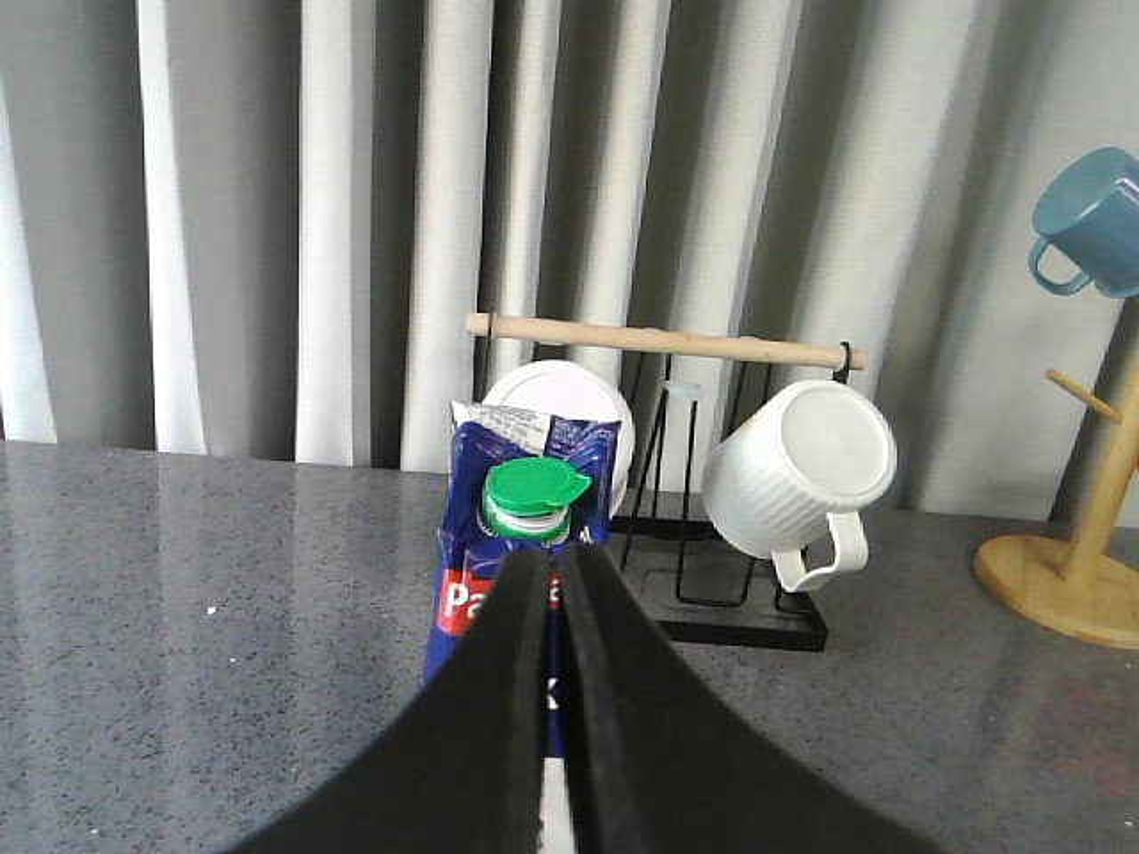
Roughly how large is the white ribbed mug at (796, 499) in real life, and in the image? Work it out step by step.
Real size ≈ 11.5 cm
Endpoints: (744, 552), (881, 415)
Size in the image = sqrt((881 - 744)^2 + (552 - 415)^2) = 194 px
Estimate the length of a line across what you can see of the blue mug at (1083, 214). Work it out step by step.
Real size ≈ 8.3 cm
Endpoints: (1083, 157), (1083, 287)
Size in the image = 287 - 157 = 130 px
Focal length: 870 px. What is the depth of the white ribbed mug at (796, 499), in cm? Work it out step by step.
Distance from the camera = focal length * real size / size in the image = 870 * 11.5 / 194 = 51.6 cm
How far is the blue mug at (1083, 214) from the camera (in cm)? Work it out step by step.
Distance from the camera = focal length * real size / size in the image = 870 * 8.3 / 130 = 55.5 cm
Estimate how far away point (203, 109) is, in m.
0.60
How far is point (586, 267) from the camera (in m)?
0.67
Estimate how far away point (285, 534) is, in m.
0.60
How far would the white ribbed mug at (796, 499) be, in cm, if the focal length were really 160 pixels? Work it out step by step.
Distance from the camera = focal length * real size / size in the image = 160 * 11.5 / 194 = 9.5 cm
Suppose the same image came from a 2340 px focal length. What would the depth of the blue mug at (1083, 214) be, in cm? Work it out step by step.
Distance from the camera = focal length * real size / size in the image = 2340 * 8.3 / 130 = 149.4 cm
